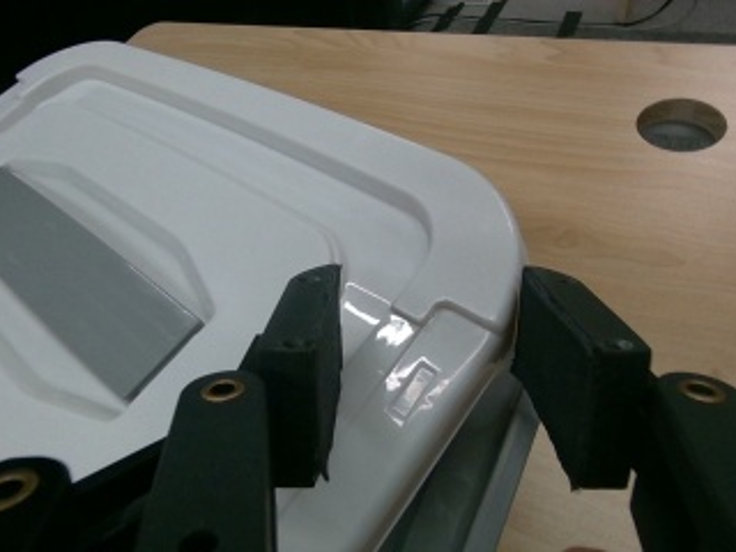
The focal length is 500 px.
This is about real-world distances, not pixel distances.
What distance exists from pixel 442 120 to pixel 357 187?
0.730 feet

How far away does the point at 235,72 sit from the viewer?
0.469m

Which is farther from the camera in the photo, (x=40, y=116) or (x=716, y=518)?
(x=40, y=116)

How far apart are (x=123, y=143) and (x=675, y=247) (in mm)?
264

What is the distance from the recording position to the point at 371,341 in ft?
0.330

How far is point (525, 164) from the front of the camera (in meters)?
0.310

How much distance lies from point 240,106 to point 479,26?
1.575 meters

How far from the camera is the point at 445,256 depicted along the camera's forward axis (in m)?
0.113

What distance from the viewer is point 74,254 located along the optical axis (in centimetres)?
17.4

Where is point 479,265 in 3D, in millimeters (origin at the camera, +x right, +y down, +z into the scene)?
(24, -2, 108)

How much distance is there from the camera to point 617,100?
0.322 metres

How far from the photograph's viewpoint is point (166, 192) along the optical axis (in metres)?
0.181

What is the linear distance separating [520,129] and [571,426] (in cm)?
28.9

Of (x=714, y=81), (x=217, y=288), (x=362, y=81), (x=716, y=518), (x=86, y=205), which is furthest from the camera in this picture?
(x=362, y=81)

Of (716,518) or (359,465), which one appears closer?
(716,518)

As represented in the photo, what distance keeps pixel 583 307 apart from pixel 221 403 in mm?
58

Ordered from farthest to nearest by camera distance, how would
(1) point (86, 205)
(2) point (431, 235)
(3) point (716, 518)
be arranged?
1. (1) point (86, 205)
2. (2) point (431, 235)
3. (3) point (716, 518)

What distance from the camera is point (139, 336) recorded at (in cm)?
14.1

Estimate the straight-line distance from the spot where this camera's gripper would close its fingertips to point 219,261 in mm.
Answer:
76

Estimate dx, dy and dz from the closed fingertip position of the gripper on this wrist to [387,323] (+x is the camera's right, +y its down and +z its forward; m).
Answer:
(-0.010, 0.003, -0.008)

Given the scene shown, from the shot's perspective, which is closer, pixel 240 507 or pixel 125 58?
pixel 240 507

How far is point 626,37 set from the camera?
1317 millimetres

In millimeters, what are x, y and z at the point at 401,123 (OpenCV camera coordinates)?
(25, -112, 364)

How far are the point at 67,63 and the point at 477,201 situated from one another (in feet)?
0.675

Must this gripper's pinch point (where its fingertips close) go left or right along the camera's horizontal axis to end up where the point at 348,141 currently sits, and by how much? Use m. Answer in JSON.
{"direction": "left", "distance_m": 0.020}

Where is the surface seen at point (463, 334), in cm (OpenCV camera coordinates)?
(1.9, 1.1, 9.7)

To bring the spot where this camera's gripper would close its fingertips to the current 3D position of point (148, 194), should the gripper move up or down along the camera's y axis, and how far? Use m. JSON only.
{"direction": "up", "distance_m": 0.036}
